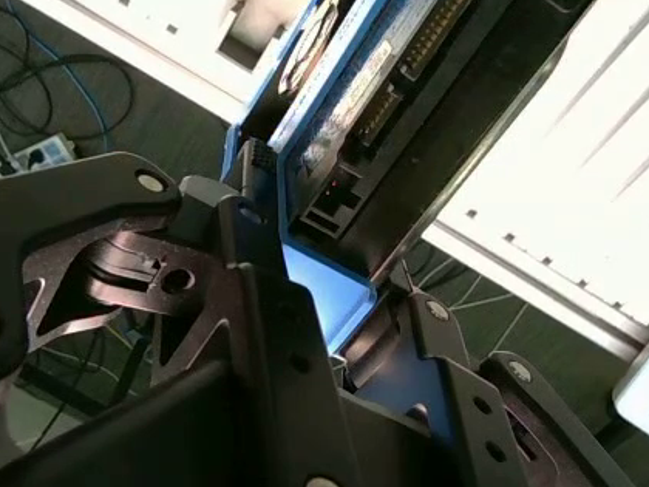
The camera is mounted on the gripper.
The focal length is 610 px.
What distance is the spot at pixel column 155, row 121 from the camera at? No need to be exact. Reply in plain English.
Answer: About 53 inches from the camera.
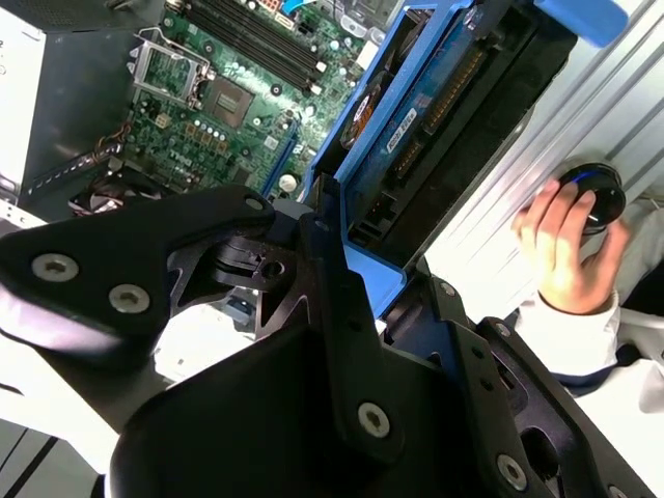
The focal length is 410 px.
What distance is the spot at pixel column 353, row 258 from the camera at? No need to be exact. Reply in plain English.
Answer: About 5 inches from the camera.
